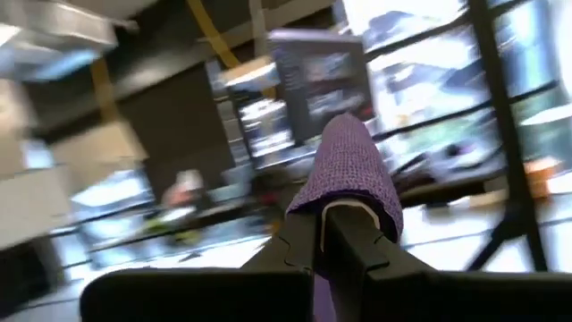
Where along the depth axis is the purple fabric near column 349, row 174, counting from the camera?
101 millimetres

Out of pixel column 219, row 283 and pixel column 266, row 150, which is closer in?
pixel column 219, row 283

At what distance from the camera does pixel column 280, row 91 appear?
829 millimetres

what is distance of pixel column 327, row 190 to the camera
97 millimetres

